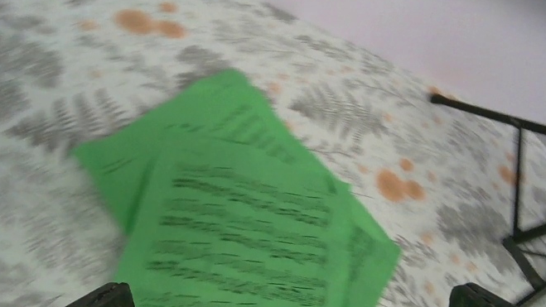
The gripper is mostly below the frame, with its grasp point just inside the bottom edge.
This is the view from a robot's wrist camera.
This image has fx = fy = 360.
To aim straight at the sheet at x=80, y=47, how far up or down in the gripper's frame should the gripper travel (centimeters)? Digits only. Use signs: + is down. -> -3.5
Work out how far the sheet at x=80, y=47 is from the camera's viewpoint. (Unit: centimeters) Digits only. -> 35.8
how much left or right till im lined up with the sheet at x=80, y=47
(Unit: centimeters) Digits only. Use signs: + is right. -> -21.2
